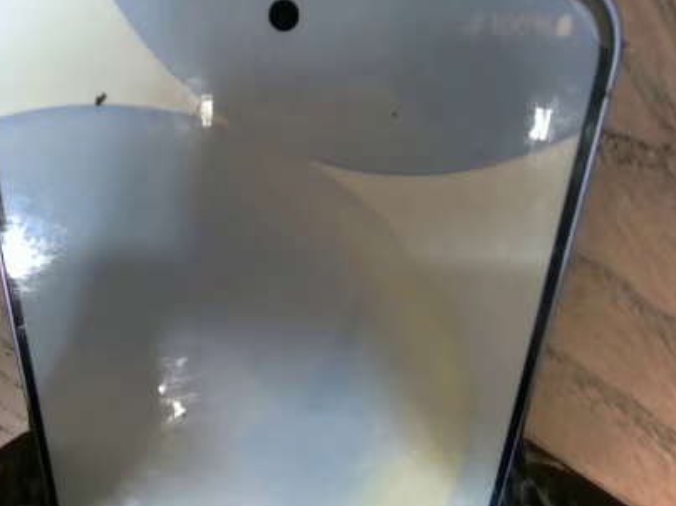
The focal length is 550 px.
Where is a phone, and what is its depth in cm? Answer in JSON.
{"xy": [287, 143], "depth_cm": 6.5}
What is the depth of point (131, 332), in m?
0.07
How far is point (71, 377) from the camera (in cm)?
7.7
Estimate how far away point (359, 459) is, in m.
0.08
